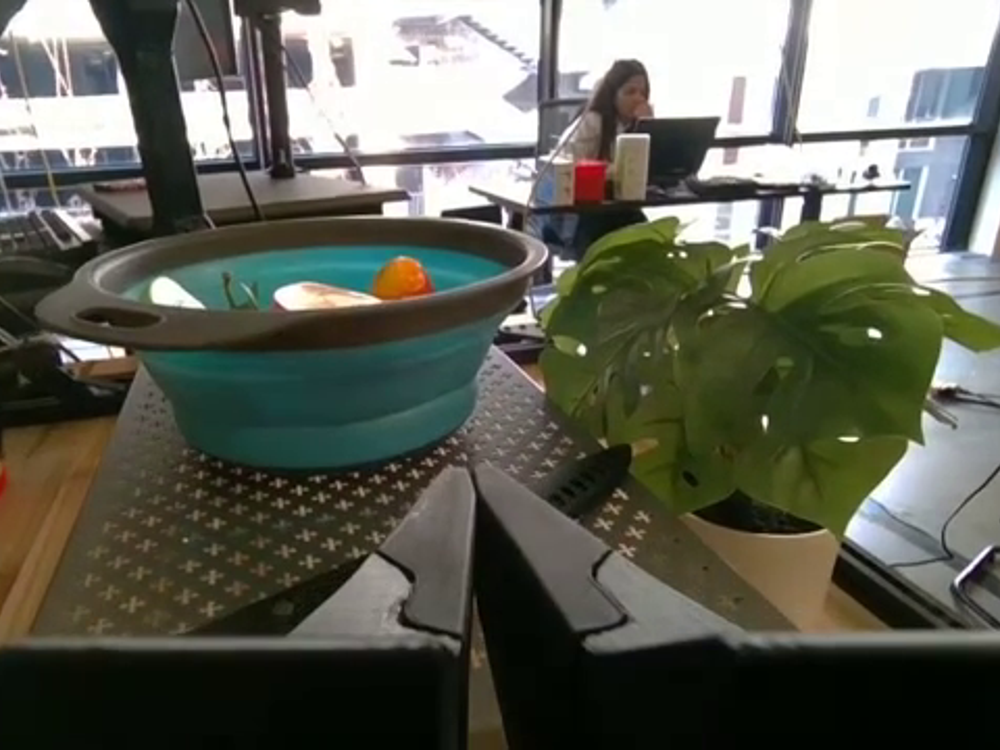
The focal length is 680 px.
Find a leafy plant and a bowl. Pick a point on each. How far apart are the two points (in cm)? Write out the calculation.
Leafy plant: at (738, 357), depth ≈ 26.0 cm
Bowl: at (307, 388), depth ≈ 23.7 cm
Difference in the image plane ≈ 16.3 cm
Depth difference = 26.0 − 23.7 = 2.3 cm
Straight-line distance = √(difference in the image plane² + depth difference²) = √(16.3² + 2.3²) = 16.5 cm
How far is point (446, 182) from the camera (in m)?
3.616
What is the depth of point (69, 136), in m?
3.226
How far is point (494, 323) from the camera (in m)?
0.264
